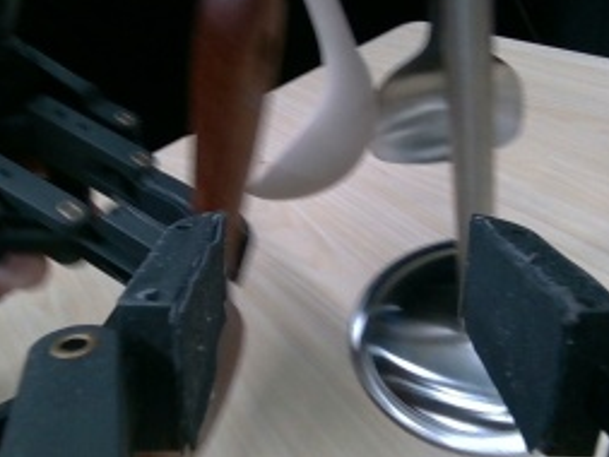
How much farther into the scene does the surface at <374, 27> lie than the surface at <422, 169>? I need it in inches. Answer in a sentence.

That's about 38.6 inches.

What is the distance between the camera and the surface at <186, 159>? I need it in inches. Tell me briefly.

20.4 inches from the camera.

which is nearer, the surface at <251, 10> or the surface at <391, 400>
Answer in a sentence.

That's the surface at <251, 10>.

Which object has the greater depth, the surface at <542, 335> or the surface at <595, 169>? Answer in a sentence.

The surface at <595, 169> is further.

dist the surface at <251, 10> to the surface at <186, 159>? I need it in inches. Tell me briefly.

16.9 inches or so.

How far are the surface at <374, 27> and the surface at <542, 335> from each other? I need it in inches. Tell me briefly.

Estimated: 57.1 inches.

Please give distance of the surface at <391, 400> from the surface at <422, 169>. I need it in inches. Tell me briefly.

roughly 8.2 inches

